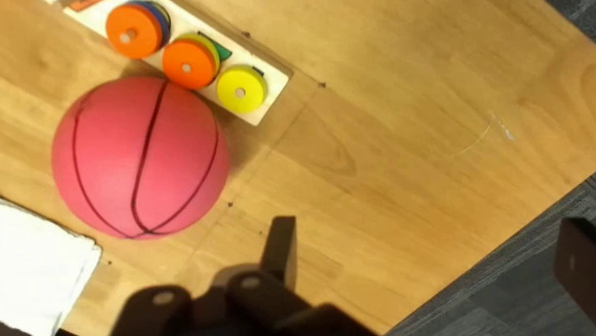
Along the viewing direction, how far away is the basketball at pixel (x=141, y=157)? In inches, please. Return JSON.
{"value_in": 12.2}
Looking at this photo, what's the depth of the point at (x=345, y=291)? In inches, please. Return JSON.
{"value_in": 20.3}
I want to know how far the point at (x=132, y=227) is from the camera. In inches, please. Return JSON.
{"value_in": 13.1}
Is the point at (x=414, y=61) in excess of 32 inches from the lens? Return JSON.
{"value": false}
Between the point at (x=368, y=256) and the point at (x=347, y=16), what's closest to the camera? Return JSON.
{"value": "point at (x=347, y=16)"}
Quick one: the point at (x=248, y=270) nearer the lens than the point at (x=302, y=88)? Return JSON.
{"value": true}
